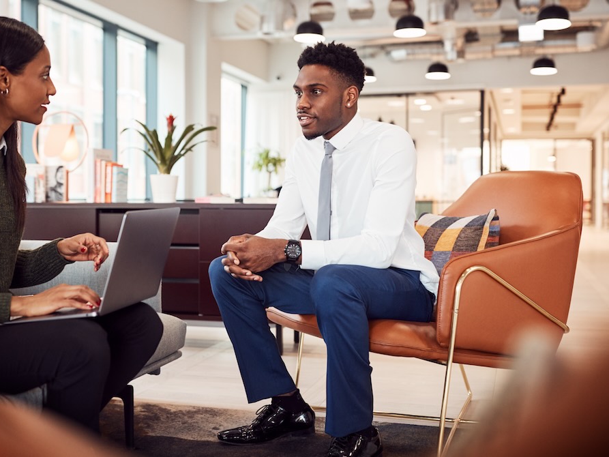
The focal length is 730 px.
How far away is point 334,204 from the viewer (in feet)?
7.89

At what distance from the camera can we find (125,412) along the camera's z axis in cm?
223

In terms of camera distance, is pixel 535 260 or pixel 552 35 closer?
pixel 535 260

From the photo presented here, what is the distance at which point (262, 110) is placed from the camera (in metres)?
11.8

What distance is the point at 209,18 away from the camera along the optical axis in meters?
9.05

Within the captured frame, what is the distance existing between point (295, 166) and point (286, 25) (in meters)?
6.39

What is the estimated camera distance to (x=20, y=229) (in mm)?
1739

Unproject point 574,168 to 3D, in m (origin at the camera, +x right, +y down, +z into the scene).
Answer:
(10.18, -2.25, 28.14)

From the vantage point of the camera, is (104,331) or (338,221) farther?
(338,221)

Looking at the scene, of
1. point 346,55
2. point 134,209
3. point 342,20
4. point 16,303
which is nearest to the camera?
point 16,303

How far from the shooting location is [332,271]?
2083mm

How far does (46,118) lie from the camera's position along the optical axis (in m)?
6.18

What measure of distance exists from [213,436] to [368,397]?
0.64 meters

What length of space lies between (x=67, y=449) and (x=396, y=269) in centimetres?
190

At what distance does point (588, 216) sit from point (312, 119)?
25.8m

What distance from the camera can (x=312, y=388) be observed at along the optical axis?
3.12 m

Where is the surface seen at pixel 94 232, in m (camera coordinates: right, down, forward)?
(-1.15, 0.02, 3.97)

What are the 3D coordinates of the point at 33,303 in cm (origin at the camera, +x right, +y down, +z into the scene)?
(-57, 16, 150)

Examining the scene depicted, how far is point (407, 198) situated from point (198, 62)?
7.25m

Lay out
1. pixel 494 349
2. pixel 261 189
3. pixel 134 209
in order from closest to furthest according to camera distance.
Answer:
pixel 494 349 → pixel 134 209 → pixel 261 189

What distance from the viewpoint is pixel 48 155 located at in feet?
14.4

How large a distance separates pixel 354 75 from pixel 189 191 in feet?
22.0

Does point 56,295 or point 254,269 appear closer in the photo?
point 56,295
